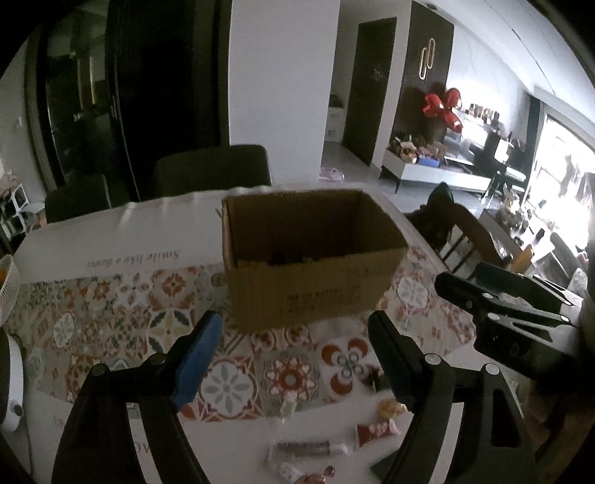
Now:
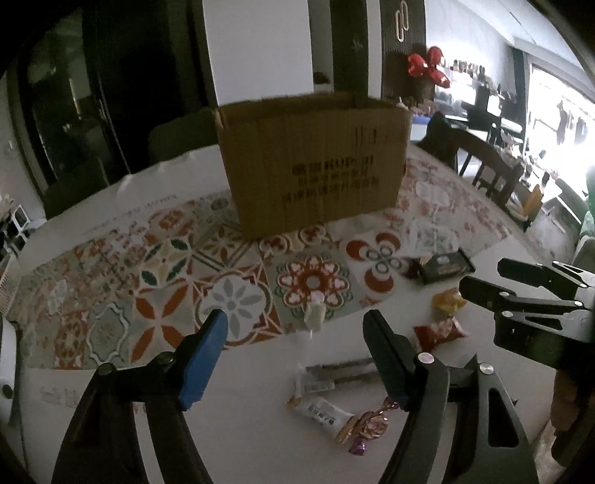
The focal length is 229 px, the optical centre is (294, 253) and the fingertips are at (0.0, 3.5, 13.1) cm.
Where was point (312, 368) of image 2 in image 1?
[281, 444]
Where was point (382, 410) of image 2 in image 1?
[323, 474]
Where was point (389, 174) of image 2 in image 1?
[373, 293]
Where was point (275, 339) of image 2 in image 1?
[258, 419]
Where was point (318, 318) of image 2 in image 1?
[290, 409]
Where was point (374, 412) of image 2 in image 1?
[318, 475]
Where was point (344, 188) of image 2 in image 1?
[330, 305]
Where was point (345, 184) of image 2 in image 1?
[331, 303]
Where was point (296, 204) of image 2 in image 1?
[286, 314]
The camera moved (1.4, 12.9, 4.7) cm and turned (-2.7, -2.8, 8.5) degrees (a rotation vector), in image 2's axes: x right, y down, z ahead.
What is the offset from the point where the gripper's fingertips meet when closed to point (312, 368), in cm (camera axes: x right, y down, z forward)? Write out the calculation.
Same point in image 1: (281, 444)
Lens distortion: too large to triangulate
Estimated depth: about 16.9 cm
Right of the camera: about 1.4 cm
Down from the camera: about 9.4 cm
Offset = (right, down, depth) - fingertips = (1.4, 9.4, 16.9) - (0.0, 3.5, 13.1) = (1.4, 5.9, 3.8) cm
Between the fingers? no
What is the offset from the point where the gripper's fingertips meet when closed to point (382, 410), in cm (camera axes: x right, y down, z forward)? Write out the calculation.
Same point in image 1: (323, 474)
Lens distortion: too large to triangulate
Estimated depth: about 14.0 cm
Right of the camera: about 6.9 cm
Down from the camera: about 12.4 cm
Offset = (right, down, depth) - fingertips = (6.9, 12.4, 14.0) - (0.0, 3.5, 13.1) = (6.9, 8.9, 0.9) cm
Between the fingers? no
